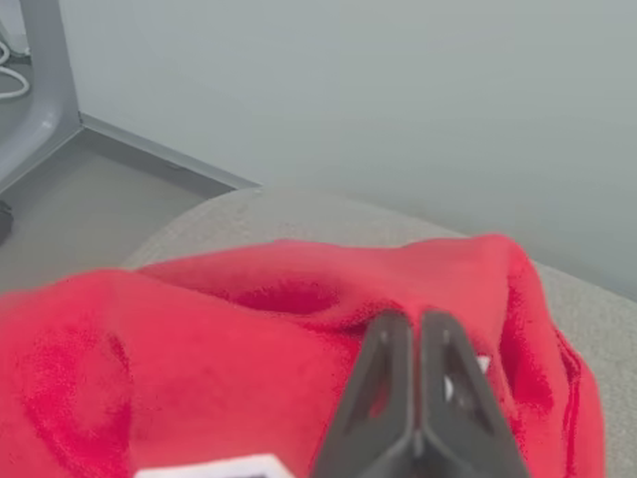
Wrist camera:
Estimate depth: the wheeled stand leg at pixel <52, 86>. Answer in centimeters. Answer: It's about 81.7 cm away.
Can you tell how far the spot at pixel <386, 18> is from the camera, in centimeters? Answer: I'd estimate 57.4 cm.
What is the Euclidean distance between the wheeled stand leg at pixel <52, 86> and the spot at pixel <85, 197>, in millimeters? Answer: The distance is about 133 mm.
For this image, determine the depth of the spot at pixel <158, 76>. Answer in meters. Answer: Looks like 0.742 m.
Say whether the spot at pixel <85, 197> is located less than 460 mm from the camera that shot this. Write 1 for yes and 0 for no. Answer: 0
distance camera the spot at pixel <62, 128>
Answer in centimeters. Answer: I'd say 83.9 cm.
